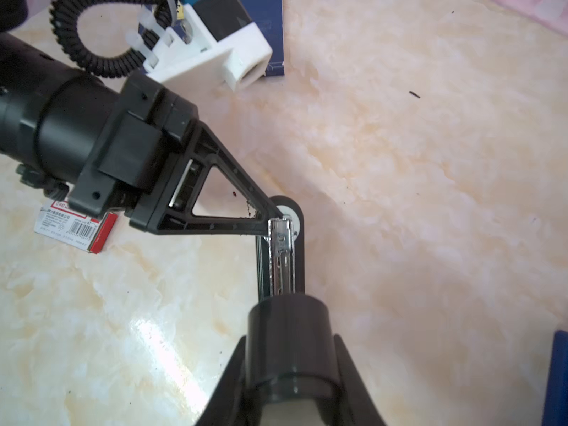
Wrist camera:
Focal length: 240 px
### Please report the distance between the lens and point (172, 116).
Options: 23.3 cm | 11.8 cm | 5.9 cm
11.8 cm

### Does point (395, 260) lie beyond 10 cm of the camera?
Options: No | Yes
Yes

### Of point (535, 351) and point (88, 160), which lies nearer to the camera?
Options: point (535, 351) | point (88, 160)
point (88, 160)

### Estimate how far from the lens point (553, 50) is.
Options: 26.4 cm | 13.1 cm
26.4 cm

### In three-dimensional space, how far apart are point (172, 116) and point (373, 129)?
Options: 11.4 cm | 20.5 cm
20.5 cm

